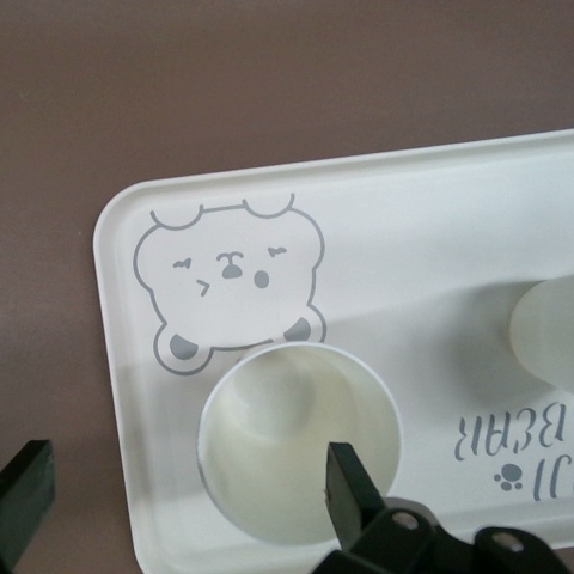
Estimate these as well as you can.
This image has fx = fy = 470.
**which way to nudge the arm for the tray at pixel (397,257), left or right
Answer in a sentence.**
To reach the tray at pixel (397,257), the hand has to go right.

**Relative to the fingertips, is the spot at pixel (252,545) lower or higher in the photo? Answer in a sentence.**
In the photo, the spot at pixel (252,545) appears lower than the fingertips.

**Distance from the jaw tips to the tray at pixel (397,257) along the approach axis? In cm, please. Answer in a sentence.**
The fingertips would draw level with the tray at pixel (397,257) after a forward move of 9.7 cm.

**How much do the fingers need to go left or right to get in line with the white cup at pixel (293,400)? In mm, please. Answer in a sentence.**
Measured left/right from the fingertips, the white cup at pixel (293,400) sits 51 mm right.

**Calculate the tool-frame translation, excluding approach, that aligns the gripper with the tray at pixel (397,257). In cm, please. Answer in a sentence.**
The sideways and vertical offset from the gripper's axis to the tray at pixel (397,257) is 10.8 cm right and 7.3 cm up.

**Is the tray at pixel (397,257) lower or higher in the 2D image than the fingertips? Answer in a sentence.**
In the 2D image, the tray at pixel (397,257) appears higher than the fingertips.

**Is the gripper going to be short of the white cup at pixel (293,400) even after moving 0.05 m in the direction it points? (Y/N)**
Y

